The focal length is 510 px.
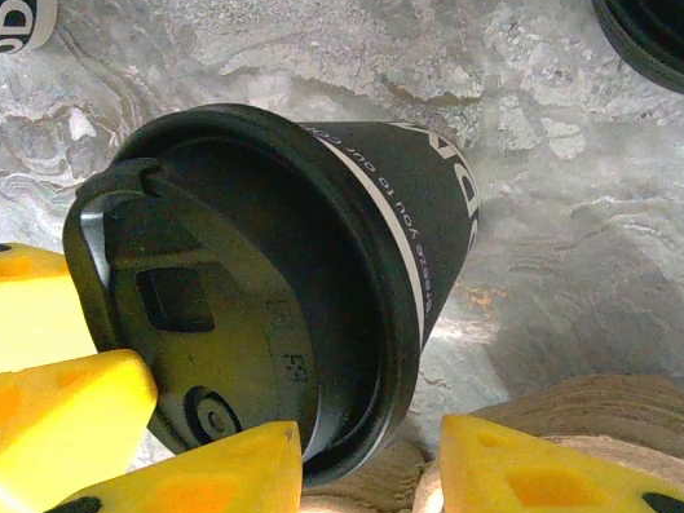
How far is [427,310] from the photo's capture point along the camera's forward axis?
10.5 cm

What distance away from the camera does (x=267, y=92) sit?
0.223 metres

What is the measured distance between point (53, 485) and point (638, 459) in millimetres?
127

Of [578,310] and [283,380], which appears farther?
[578,310]

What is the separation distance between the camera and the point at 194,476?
0.072 m

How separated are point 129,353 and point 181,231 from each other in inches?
1.48

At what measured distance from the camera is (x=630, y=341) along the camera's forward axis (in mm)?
182

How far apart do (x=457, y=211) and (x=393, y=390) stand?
0.068 m

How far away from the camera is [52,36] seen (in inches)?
10.93

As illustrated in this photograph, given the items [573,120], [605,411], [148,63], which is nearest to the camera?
[605,411]

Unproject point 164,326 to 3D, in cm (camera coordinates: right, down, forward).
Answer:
(-3.8, 1.5, 11.0)

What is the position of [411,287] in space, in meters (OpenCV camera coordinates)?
(0.013, 0.006, 0.095)

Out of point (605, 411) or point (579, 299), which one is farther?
point (579, 299)

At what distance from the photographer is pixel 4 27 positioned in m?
0.250

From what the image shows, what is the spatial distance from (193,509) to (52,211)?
309 mm

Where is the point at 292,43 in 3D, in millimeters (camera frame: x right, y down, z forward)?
(-20, -89, 210)

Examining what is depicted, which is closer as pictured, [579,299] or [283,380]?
[283,380]

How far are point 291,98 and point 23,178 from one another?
21.7cm

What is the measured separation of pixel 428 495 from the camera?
16.3cm

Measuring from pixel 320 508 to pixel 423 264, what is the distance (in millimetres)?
133

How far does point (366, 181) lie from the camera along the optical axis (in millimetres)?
96

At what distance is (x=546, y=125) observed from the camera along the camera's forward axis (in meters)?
0.173

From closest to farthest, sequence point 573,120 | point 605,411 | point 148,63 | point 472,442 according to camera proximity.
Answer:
point 472,442 < point 605,411 < point 573,120 < point 148,63
